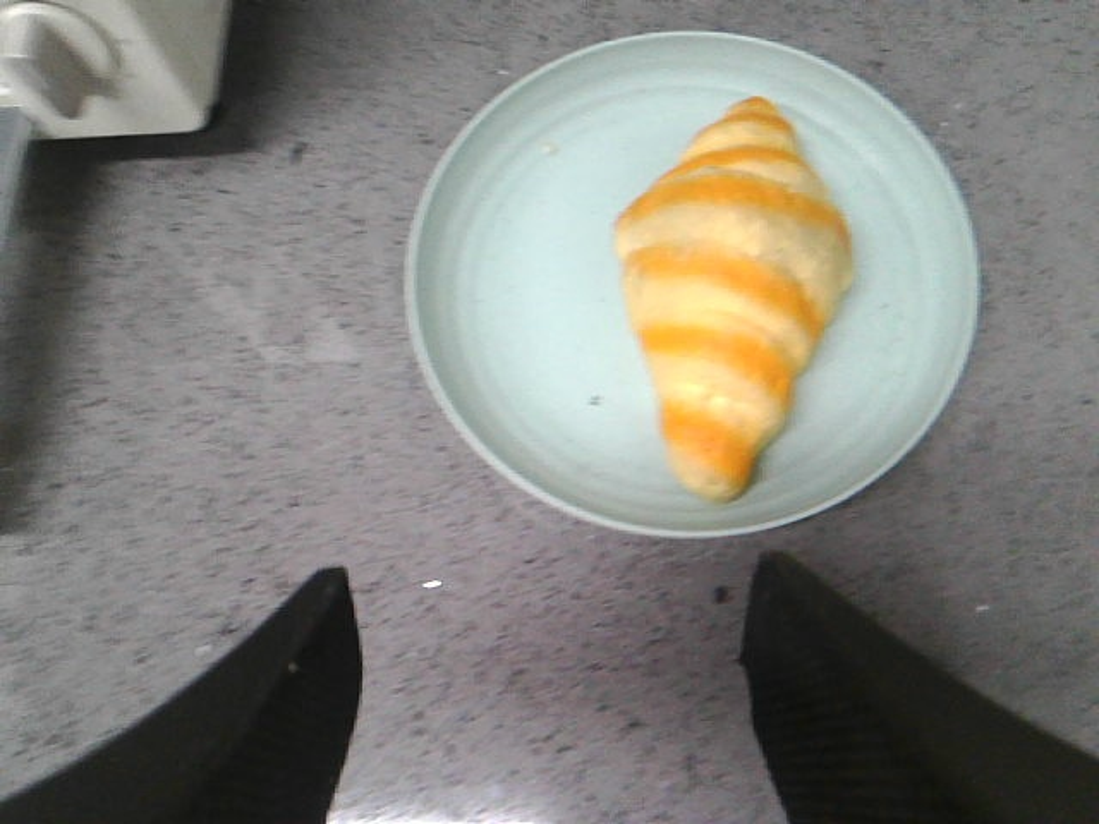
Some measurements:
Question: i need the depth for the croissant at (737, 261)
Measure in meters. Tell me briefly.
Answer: Estimated at 0.277 m.

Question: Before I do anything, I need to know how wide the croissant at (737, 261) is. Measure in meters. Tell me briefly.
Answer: Approximately 0.079 m.

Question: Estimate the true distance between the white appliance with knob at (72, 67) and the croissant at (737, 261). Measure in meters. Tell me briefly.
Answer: Around 0.231 m, point to point.

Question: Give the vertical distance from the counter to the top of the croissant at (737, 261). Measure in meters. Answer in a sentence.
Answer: Its top is 0.051 m up.

